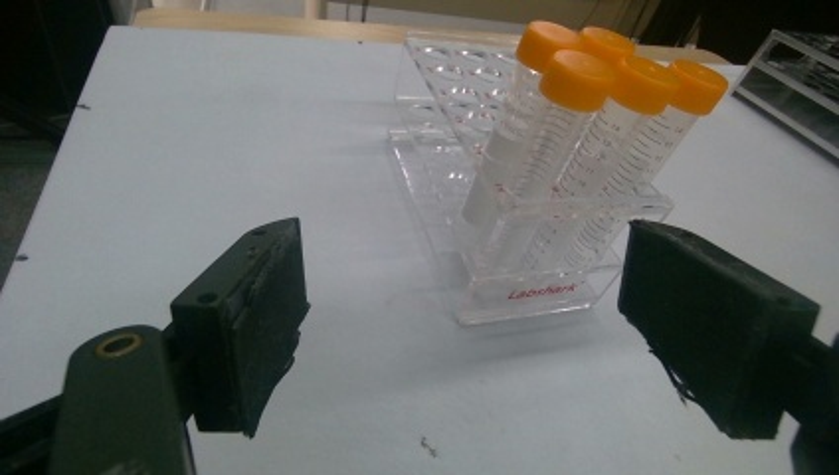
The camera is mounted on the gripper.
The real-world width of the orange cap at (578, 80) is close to two centimetres.
